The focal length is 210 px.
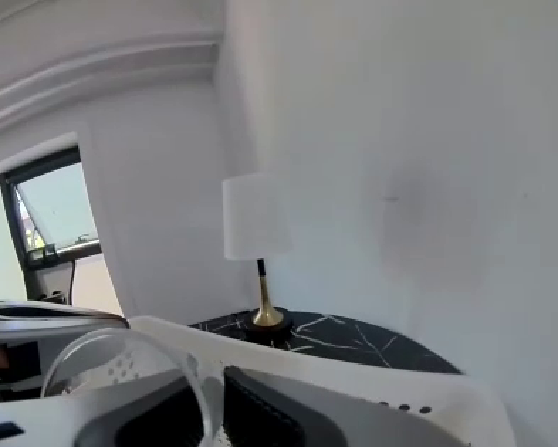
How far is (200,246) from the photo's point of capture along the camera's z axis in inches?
60.37

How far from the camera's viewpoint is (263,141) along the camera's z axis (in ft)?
3.173

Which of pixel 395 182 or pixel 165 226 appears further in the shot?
pixel 165 226

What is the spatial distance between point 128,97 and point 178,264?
131.8cm

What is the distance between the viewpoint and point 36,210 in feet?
3.949

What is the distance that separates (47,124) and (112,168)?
0.662 metres

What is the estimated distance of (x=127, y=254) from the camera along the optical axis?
1295 millimetres

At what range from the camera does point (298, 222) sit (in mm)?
828

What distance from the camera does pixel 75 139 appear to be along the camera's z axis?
46.04 inches

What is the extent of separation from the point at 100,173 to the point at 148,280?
87.6 cm

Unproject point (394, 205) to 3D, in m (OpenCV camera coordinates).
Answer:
(0.245, -0.044, 0.460)

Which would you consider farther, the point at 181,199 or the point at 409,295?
the point at 181,199

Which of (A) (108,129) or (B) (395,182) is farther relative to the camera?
(A) (108,129)

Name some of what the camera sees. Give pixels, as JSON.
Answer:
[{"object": "basket", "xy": [392, 400]}, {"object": "clear plastic cup", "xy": [192, 437]}]

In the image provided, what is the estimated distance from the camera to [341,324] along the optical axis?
1.698 feet

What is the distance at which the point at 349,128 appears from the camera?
527 millimetres

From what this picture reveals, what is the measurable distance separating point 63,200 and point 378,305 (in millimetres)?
2319

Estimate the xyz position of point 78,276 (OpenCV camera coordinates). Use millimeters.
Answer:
(-1607, 373, 1223)
